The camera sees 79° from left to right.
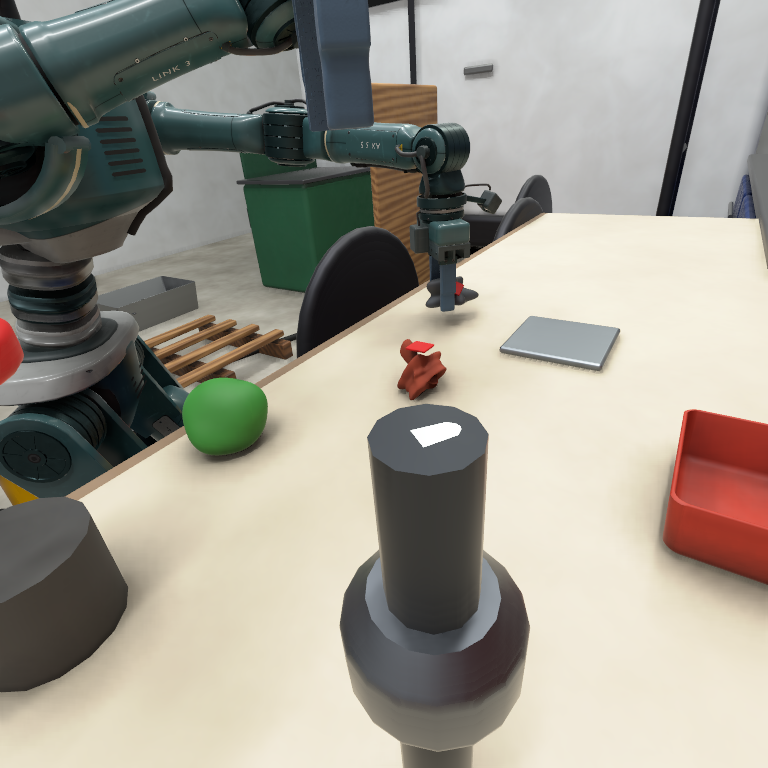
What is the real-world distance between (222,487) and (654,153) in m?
3.492

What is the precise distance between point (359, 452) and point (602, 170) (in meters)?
3.416

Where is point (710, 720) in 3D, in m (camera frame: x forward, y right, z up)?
(0.238, 0.168, -0.173)

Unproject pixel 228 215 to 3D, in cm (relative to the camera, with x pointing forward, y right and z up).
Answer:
(614.0, -206.8, 224.0)

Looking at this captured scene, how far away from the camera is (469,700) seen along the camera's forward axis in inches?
4.17

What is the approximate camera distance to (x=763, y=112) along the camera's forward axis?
2.607 m

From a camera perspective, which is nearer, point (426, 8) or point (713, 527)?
point (713, 527)

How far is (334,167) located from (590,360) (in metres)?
4.153

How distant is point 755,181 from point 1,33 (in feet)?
6.814

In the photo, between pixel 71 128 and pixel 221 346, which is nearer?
pixel 71 128

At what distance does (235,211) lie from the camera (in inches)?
244.78

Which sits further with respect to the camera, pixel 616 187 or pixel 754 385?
pixel 616 187

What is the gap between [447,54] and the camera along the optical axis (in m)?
3.327

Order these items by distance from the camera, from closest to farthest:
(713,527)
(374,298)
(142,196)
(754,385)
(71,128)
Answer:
(713,527), (71,128), (754,385), (142,196), (374,298)

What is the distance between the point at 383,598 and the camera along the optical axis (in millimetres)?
122

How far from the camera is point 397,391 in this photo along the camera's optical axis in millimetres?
554

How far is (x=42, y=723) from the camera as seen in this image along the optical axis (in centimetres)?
25.9

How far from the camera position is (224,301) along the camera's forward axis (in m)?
3.835

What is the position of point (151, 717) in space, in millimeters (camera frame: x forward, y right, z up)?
(258, -130, -186)

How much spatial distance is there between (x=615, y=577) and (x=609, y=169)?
347.5 cm

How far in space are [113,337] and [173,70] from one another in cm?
42.4

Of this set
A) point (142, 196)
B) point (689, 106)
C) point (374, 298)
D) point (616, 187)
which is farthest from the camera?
point (616, 187)

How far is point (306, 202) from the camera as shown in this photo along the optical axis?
342.7cm
